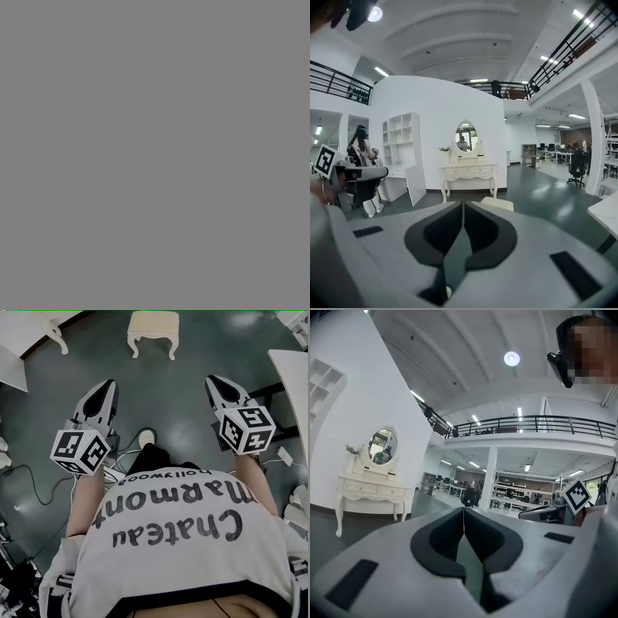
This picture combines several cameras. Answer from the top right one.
(1) Tell me by how much the spot at pixel (x=435, y=134) is farther from the camera than the spot at pixel (x=413, y=201).
Solution: 0.38 metres.
(2) Let me check the distance from the dressing table at pixel (x=467, y=170) to the spot at pixel (x=435, y=134).
Solution: 1.07 metres.
(3) please estimate depth for the dressing table at pixel (x=467, y=170)
Solution: 1.44 metres.
(4) How much distance separates the camera from the spot at pixel (x=484, y=161)?
Solution: 1.69 metres.
(5) From the spot at pixel (x=413, y=201), how far is the spot at pixel (x=429, y=86)?
Solution: 2.61 metres.
(6) i need the depth for the spot at pixel (x=457, y=176)
Solution: 1.46 metres.
